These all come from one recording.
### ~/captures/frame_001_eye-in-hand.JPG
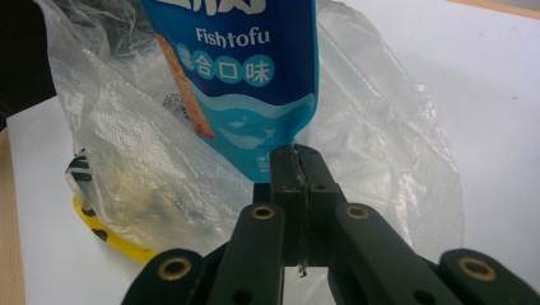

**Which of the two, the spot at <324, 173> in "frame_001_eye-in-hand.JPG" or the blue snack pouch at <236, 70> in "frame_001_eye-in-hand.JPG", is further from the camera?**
The blue snack pouch at <236, 70> in "frame_001_eye-in-hand.JPG".

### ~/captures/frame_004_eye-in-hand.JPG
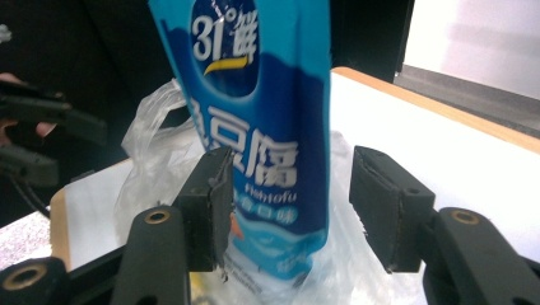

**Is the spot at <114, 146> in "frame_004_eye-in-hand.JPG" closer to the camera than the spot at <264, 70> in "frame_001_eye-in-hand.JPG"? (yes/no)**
No.

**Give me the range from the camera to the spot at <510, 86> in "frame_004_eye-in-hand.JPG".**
Roughly 1381 mm.

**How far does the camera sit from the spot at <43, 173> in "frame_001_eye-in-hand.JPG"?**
Roughly 259 mm.

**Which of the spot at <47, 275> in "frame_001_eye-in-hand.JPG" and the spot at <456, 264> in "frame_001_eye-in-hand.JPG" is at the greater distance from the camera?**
The spot at <47, 275> in "frame_001_eye-in-hand.JPG".

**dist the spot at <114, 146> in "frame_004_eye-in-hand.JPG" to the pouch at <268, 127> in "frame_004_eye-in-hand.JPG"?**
Roughly 1178 mm.

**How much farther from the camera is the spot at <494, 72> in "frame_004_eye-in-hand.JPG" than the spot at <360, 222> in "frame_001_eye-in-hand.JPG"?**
1331 mm.

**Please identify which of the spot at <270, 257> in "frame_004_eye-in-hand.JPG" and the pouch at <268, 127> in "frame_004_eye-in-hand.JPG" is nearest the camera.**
The pouch at <268, 127> in "frame_004_eye-in-hand.JPG".

